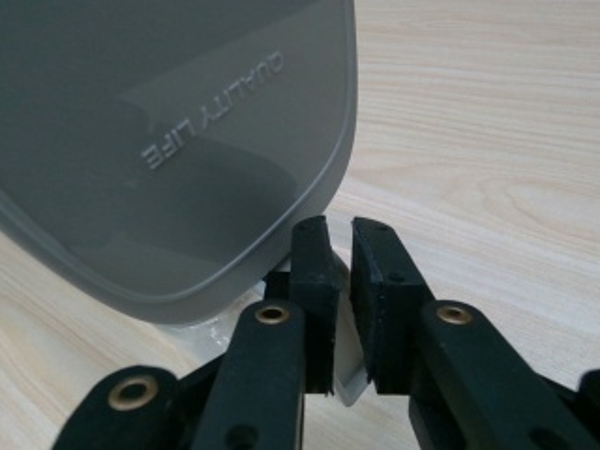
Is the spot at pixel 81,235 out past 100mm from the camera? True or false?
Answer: False.
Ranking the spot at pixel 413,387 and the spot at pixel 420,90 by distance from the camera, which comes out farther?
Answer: The spot at pixel 420,90.
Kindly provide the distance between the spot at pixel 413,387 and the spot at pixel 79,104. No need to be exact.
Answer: Approximately 79mm.
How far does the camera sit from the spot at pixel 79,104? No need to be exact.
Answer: Approximately 68mm.
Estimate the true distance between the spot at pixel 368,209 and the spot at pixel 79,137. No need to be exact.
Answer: Approximately 183mm.
